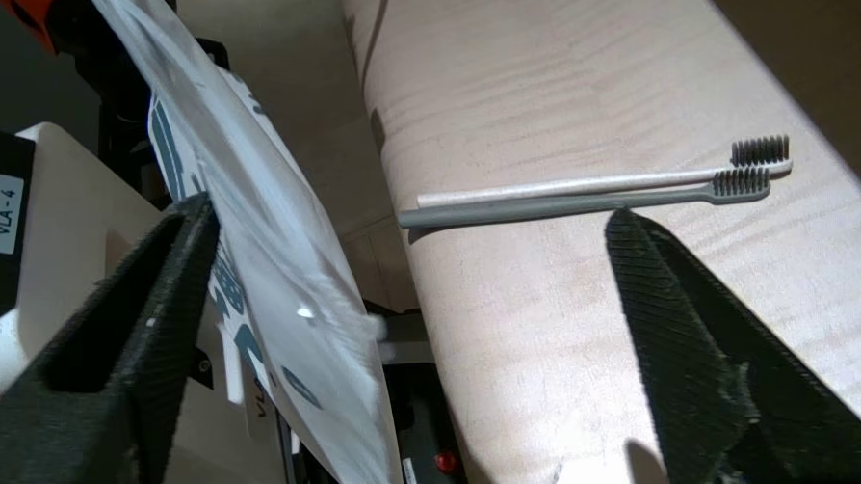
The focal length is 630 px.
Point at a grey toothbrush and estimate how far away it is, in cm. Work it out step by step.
Location: (739, 184)
Edge pixels: (398, 222), (768, 182)
Size in the image = sqrt((768 - 398)^2 + (222 - 182)^2) = 372 px
Physical size ≈ 18.1 cm
Distance from the camera = focal length * physical size / size in the image = 630 * 18.1 / 372 = 30.7 cm
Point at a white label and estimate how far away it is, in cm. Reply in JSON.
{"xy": [7, 199], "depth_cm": 26.6}
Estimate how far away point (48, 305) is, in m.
0.26
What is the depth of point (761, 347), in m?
0.08
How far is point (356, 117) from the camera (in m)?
1.44
